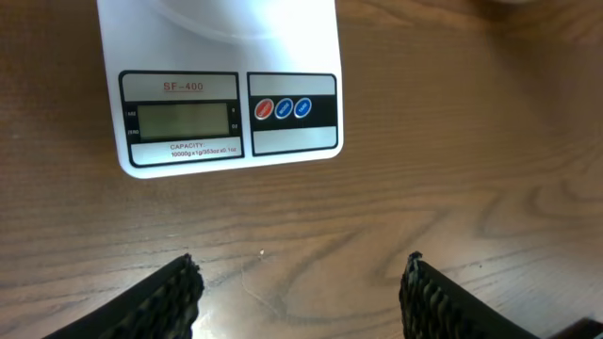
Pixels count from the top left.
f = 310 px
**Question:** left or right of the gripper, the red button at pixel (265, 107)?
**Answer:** left

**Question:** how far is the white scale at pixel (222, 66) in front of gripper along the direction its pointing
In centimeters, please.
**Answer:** 13.0 cm

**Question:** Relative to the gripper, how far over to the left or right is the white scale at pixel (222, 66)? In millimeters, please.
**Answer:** 51 mm left

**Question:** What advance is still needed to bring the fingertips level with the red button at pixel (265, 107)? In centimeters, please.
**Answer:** 13.4 cm

